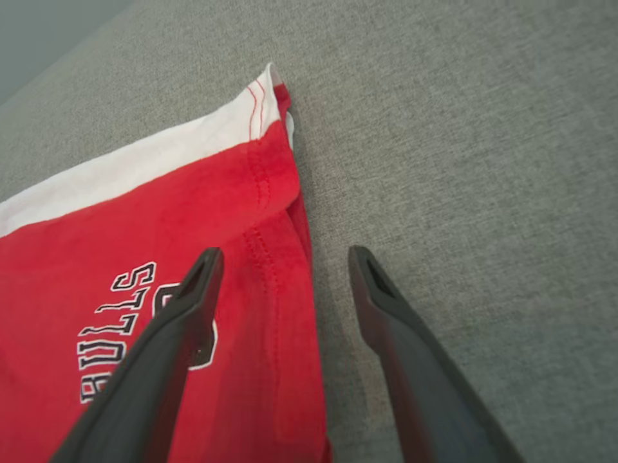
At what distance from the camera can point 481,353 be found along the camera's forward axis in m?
0.100

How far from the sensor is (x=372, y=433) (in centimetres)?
10.3

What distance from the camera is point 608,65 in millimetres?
109

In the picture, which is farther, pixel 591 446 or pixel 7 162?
pixel 7 162

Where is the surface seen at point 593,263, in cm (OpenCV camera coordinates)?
(8.2, 0.9, 9.8)

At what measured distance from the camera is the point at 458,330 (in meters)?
0.103

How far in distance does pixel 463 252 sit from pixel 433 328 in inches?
1.03

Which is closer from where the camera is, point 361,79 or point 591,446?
point 591,446

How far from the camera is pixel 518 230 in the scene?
0.343ft

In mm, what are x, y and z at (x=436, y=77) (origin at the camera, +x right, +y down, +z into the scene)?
(48, -58, 123)

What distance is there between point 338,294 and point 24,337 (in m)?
0.166

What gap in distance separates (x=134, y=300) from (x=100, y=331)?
0.023 metres

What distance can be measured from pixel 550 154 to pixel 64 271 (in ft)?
0.698

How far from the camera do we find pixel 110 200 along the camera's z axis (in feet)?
0.503

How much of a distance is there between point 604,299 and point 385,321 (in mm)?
68

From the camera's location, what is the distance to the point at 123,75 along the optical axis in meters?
0.185

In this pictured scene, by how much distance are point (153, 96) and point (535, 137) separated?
0.176m

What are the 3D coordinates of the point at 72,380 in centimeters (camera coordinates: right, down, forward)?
(-10.7, 6.8, 13.1)

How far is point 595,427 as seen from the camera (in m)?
0.090

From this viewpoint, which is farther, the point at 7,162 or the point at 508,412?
the point at 7,162

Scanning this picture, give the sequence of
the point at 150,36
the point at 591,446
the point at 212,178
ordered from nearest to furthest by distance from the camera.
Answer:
the point at 591,446 < the point at 212,178 < the point at 150,36

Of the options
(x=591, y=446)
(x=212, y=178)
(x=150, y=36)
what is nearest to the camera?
(x=591, y=446)

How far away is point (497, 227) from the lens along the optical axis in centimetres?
10.6
